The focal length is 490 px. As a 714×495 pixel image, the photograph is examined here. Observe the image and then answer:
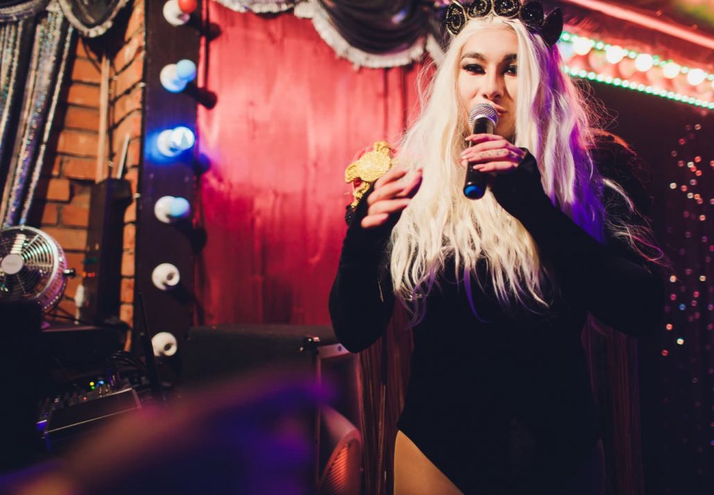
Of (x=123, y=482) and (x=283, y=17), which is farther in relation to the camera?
(x=283, y=17)

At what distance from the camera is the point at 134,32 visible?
2445 mm

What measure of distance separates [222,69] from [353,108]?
753 millimetres

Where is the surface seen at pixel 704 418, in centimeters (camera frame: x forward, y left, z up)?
(319, -227, -111)

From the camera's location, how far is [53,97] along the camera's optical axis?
95.7 inches

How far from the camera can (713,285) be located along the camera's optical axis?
345 centimetres

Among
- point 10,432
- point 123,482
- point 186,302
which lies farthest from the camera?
point 186,302

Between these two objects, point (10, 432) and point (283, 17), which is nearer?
point (10, 432)

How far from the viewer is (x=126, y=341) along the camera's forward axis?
226 centimetres

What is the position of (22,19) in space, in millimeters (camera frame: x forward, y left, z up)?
(2395, 1642, 1116)

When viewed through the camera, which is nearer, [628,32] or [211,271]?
[211,271]

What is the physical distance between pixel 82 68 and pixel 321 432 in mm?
2363

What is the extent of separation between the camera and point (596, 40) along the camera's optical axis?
3.29m

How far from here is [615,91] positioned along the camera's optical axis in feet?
11.0

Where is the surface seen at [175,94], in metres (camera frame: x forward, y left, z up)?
(2.37, 0.89, 0.74)

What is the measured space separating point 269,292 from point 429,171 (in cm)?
161

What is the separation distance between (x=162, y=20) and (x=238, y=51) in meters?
0.39

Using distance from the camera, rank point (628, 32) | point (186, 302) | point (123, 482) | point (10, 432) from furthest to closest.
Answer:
point (628, 32) → point (186, 302) → point (123, 482) → point (10, 432)

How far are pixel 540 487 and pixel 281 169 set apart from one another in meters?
2.11

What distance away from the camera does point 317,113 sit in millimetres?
2725

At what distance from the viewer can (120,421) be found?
126 centimetres

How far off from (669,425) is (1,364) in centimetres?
343

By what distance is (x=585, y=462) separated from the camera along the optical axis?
2.82 ft
